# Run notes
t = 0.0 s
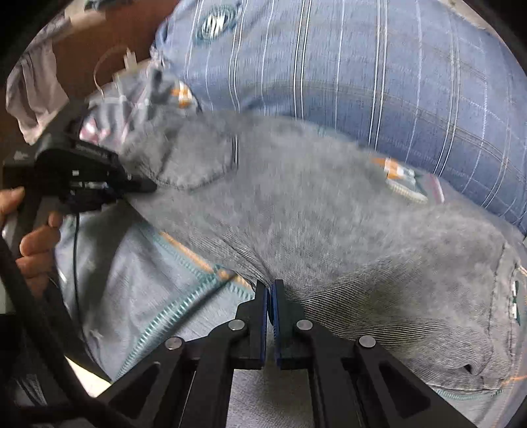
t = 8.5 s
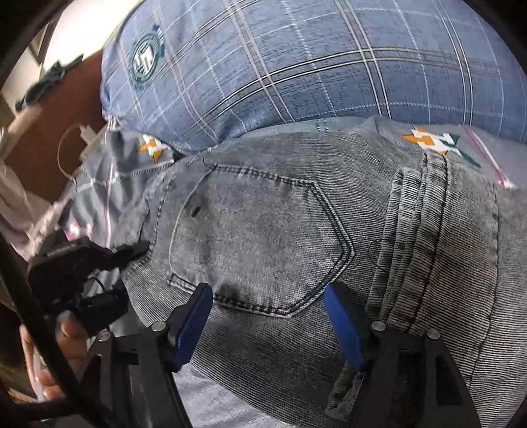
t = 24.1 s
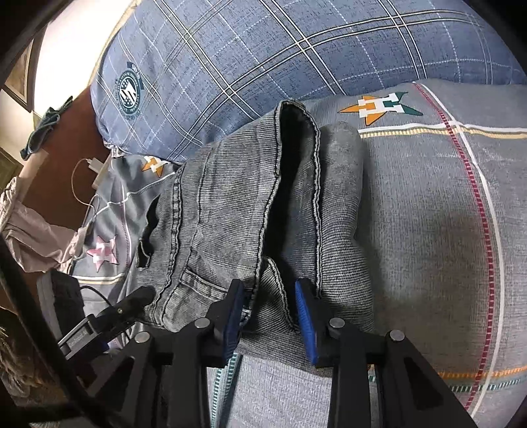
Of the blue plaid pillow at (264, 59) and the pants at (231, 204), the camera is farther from the blue plaid pillow.
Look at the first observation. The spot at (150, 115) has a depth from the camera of 14.1 inches.
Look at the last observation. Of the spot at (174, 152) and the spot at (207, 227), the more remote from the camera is the spot at (174, 152).
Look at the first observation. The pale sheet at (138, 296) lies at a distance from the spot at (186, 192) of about 5.1 inches.
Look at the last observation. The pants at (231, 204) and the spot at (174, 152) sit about 16.2 inches from each other.
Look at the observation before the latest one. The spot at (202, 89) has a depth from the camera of 11.2 inches.
